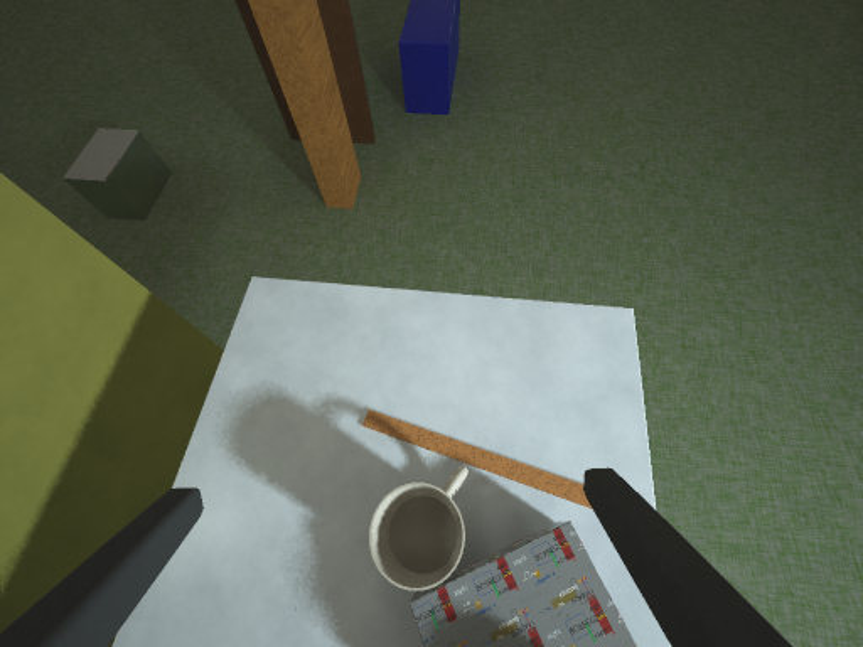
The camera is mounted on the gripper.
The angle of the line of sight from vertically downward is 27 degrees.
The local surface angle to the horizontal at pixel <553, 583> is 0 degrees.
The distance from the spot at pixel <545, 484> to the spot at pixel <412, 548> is 15 centimetres.
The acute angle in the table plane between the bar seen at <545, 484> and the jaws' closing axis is 22 degrees.
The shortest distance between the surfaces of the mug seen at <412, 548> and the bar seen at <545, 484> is 3 centimetres.
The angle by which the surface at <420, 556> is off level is 0 degrees.
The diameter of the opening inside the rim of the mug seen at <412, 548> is 8 centimetres.
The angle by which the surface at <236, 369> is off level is 0 degrees.
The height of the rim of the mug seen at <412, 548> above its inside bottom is 8 centimetres.
